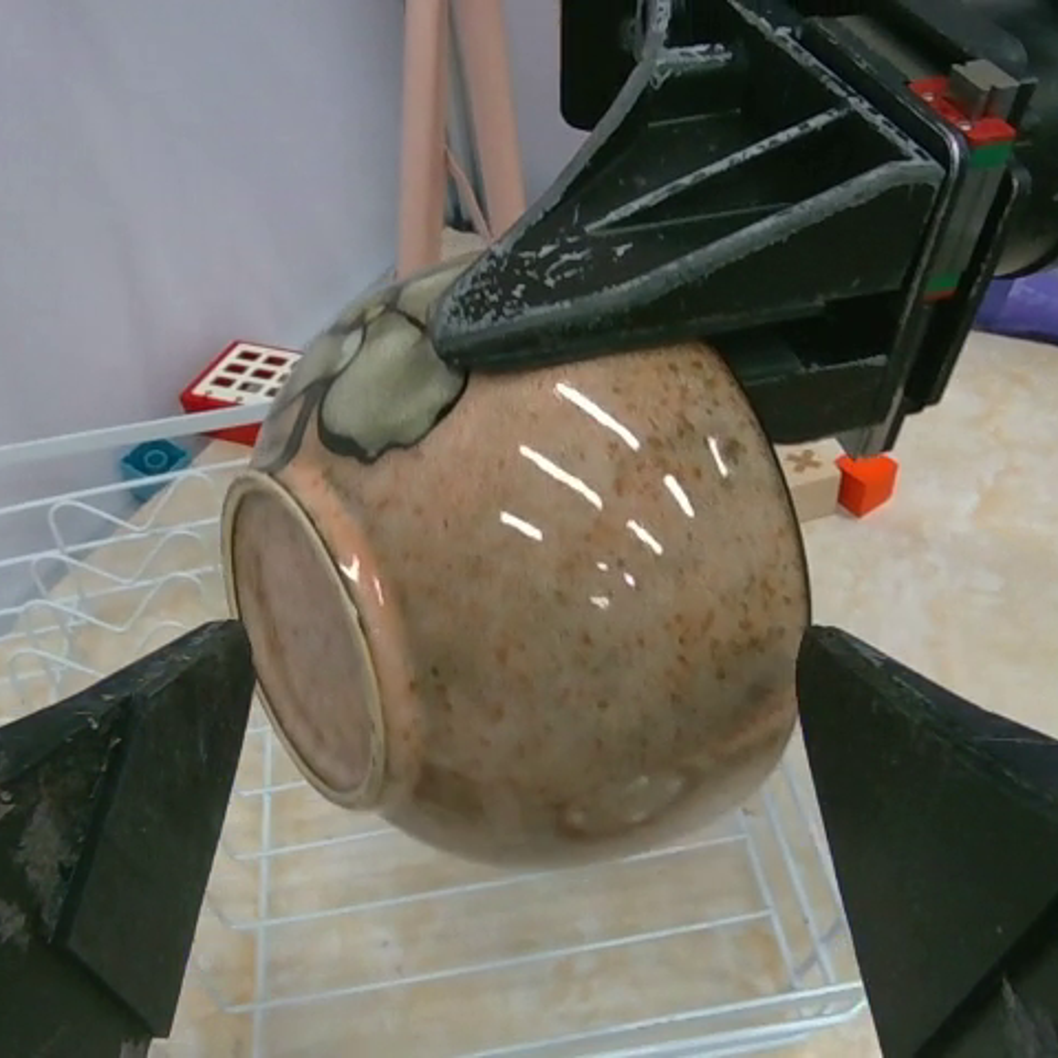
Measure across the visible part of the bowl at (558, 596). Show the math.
True size: about 8.6 cm
Edges: (423, 839), (604, 359)
Size in the image = sqrt((604 - 423)^2 + (839 - 359)^2) = 513 px
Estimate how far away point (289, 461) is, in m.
0.16
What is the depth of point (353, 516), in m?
0.15
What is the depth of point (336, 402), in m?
0.16
